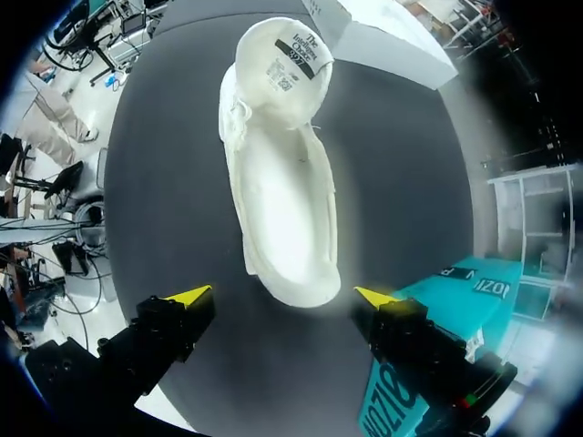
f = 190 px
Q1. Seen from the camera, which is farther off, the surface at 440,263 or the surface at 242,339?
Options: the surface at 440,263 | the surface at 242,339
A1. the surface at 440,263

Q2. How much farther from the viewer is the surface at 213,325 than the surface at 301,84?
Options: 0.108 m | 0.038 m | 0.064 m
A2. 0.108 m

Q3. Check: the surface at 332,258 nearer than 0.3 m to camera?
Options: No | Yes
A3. Yes

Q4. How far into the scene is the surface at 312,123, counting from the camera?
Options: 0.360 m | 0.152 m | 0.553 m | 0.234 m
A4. 0.234 m

